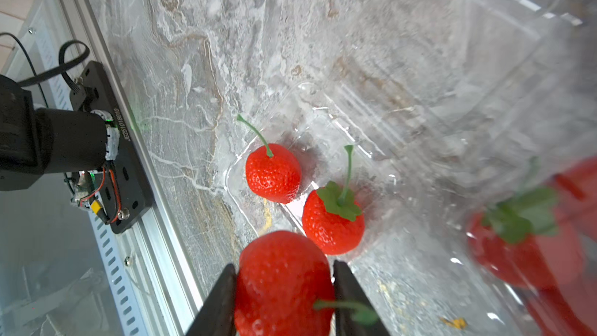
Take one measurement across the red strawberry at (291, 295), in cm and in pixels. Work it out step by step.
True span ≈ 3.1 cm
Edges: (235, 295), (334, 295)
Span in pixels = 334 - 235 = 99 px
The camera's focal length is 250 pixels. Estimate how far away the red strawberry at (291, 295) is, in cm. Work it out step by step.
Distance = focal length * true span / span in pixels = 250 * 3.1 / 99 = 7.8 cm
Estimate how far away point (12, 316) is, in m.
0.399
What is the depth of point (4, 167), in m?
0.184
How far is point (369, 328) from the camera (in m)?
0.063
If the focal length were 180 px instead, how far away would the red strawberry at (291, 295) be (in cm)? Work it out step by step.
Distance = focal length * true span / span in pixels = 180 * 3.1 / 99 = 5.6 cm
